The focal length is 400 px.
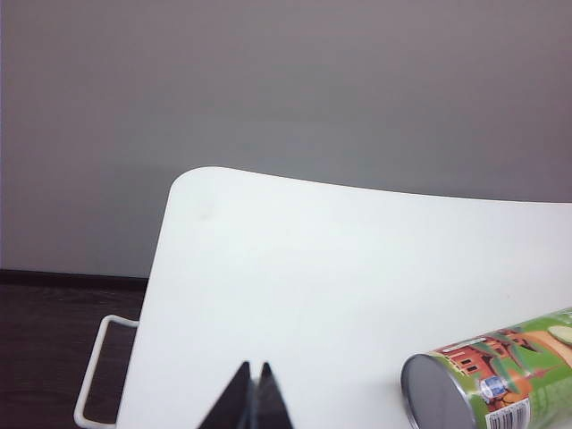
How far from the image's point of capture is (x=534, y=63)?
2.471ft

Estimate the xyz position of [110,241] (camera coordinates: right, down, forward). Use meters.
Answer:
(-0.472, 0.067, 1.049)

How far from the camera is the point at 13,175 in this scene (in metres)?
0.895

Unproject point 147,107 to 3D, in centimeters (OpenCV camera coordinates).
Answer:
(-28.3, -21.0, 79.2)

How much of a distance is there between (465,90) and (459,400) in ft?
2.263

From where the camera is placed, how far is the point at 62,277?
1.162 m

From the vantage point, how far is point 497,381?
0.800 feet

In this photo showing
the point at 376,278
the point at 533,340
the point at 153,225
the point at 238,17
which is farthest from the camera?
the point at 153,225

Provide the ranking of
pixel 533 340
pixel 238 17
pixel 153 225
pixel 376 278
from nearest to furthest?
pixel 533 340
pixel 376 278
pixel 238 17
pixel 153 225

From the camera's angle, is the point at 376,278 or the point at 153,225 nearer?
the point at 376,278

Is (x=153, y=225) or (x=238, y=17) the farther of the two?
(x=153, y=225)

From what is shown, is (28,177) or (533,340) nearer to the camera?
(533,340)

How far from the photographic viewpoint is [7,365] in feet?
3.385

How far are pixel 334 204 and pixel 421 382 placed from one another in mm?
229

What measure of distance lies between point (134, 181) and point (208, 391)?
2.391 feet

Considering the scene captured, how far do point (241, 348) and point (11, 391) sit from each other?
3.266ft

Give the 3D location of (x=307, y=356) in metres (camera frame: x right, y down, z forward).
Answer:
(0.011, 0.108, 0.313)

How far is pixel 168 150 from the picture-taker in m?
0.861

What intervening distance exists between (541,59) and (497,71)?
7.8cm

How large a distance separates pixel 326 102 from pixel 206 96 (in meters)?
0.233

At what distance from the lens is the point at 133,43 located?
2.326 ft

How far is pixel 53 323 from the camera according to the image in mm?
1128

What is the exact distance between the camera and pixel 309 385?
0.296 metres
